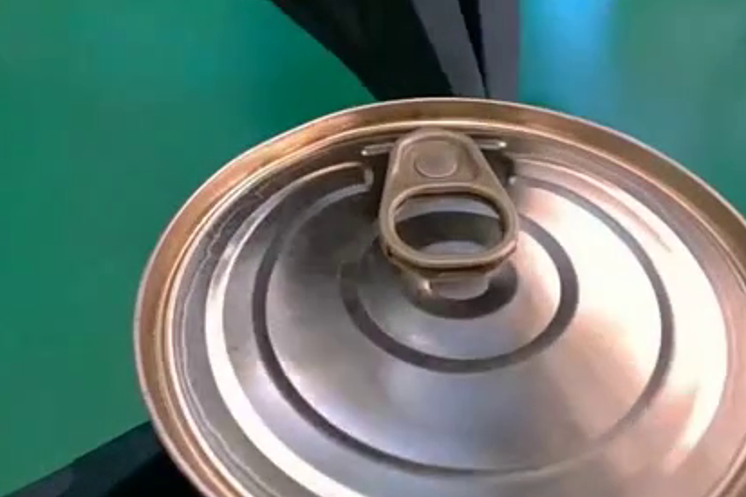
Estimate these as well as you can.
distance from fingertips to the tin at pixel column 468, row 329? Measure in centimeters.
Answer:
About 3.8 cm
